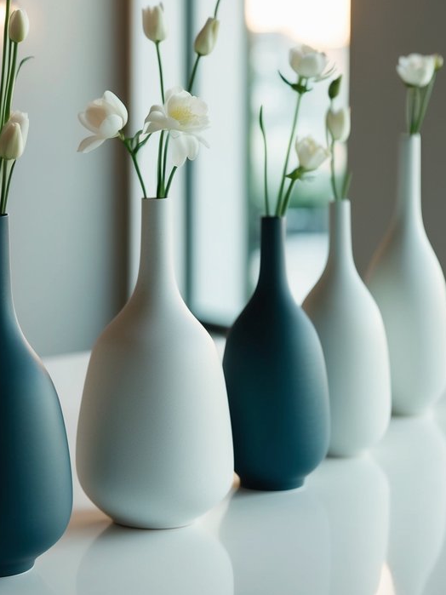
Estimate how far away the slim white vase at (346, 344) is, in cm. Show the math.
Endpoints: (330, 202), (372, 446)
Real span ≈ 25.8 cm
Span in pixels = √((372 - 330)² + (446 - 202)²) = 248 px
Focal length ≈ 1010 px
Distance from the camera = focal length × real span / span in pixels = 1010 × 25.8 / 248 = 105.1 cm
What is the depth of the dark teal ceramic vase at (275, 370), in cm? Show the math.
Endpoints: (263, 217), (292, 489)
Real span ≈ 25.6 cm
Span in pixels = √((292 - 263)² + (489 - 217)²) = 274 px
Distance from the camera = focal length × real span / span in pixels = 1010 × 25.6 / 274 = 94.4 cm
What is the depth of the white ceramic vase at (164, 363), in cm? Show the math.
Endpoints: (154, 197), (154, 530)
Real span ≈ 27.7 cm
Span in pixels = 530 - 197 = 333 px
Distance from the camera = focal length × real span / span in pixels = 1010 × 27.7 / 333 = 84.0 cm
